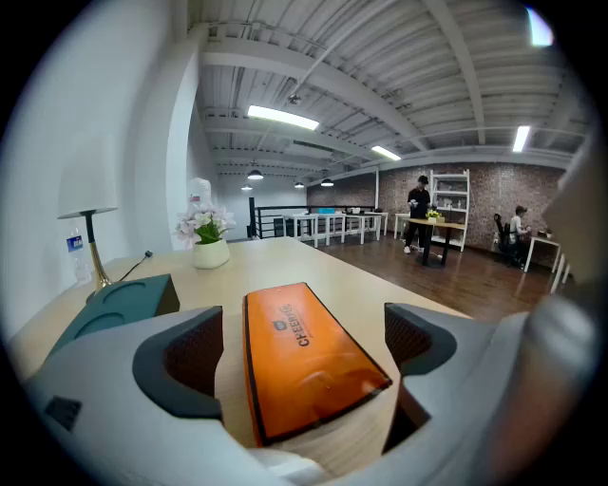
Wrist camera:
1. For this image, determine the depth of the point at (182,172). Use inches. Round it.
Around 35 in.
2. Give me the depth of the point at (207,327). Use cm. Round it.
Roughly 7 cm.
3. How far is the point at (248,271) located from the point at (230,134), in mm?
That's roughly 3256 mm.
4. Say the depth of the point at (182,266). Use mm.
The depth is 397 mm.
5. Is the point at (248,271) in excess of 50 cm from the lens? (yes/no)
no
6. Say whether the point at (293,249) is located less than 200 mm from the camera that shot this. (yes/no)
no
